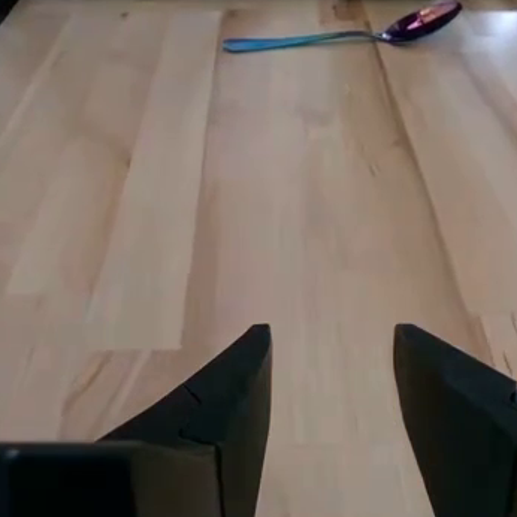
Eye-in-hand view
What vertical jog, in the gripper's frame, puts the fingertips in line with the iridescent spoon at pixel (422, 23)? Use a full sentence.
For the arm to point straight at the iridescent spoon at pixel (422, 23), its up/down shift in the gripper's frame is 9.9 centimetres up.

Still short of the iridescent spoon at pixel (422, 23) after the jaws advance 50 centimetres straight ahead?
no

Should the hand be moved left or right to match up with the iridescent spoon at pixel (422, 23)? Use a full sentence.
Relative to the end effector, the iridescent spoon at pixel (422, 23) falls on the right.

